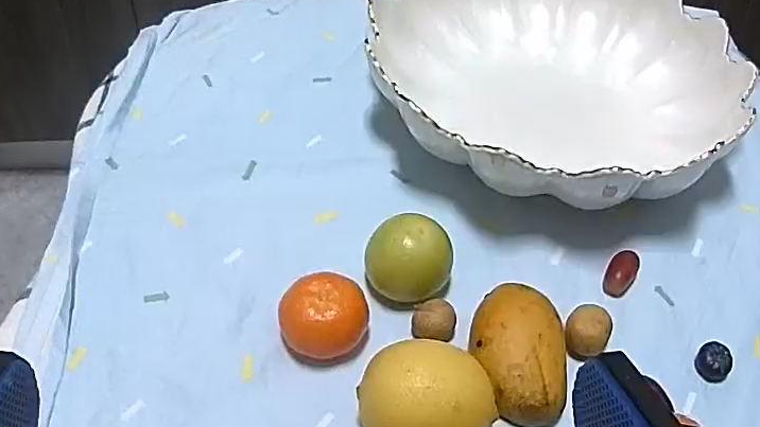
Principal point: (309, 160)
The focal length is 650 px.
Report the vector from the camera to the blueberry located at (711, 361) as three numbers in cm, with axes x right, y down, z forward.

(21.6, 10.1, 28.6)

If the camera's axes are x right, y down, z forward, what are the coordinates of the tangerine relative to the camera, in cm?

(0.9, 6.9, 31.1)

